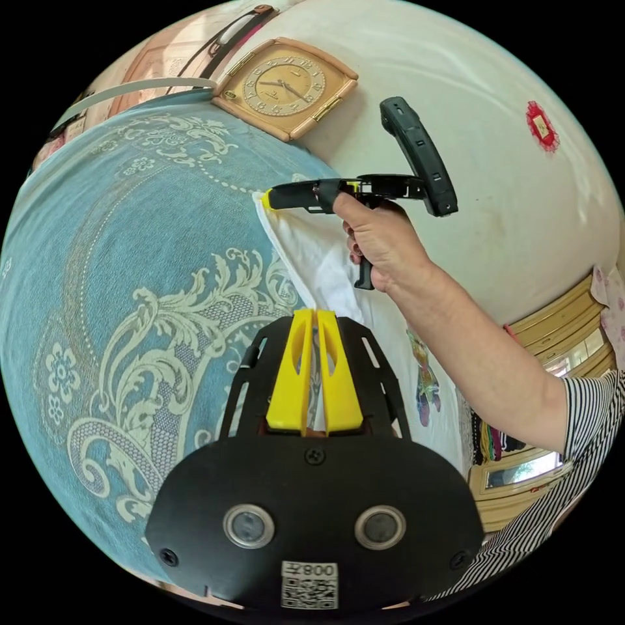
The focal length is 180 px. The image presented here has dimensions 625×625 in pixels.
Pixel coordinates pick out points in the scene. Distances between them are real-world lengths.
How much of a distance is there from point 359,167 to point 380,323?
0.779 m

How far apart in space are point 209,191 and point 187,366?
10.74 inches

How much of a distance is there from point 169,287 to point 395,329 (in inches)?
17.83

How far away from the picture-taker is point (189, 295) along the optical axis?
167mm

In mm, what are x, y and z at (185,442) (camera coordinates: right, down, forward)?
(-112, 107, 113)

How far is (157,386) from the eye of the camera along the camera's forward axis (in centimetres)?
11.7

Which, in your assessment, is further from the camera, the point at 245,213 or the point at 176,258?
the point at 245,213

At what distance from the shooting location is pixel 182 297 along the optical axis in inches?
6.36

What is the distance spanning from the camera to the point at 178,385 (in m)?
0.131

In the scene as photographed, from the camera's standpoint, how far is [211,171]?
0.244 m

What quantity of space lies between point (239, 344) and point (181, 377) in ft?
0.228

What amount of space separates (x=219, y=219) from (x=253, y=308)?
0.148 meters

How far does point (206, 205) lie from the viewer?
21.6 centimetres

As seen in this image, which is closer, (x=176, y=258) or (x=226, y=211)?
(x=176, y=258)

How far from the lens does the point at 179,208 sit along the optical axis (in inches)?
7.32

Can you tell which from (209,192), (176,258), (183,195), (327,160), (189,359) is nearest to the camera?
(189,359)

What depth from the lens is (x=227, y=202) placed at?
24.5 cm

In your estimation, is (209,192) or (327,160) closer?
(209,192)

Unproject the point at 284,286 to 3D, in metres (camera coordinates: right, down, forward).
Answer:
(-0.042, -0.046, 0.259)

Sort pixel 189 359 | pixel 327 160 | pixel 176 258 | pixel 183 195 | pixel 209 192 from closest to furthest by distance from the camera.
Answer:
pixel 189 359, pixel 176 258, pixel 183 195, pixel 209 192, pixel 327 160

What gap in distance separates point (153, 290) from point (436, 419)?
679mm

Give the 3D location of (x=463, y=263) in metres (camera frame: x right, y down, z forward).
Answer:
(1.050, -0.385, 1.005)

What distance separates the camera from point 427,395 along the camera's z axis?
0.430 m
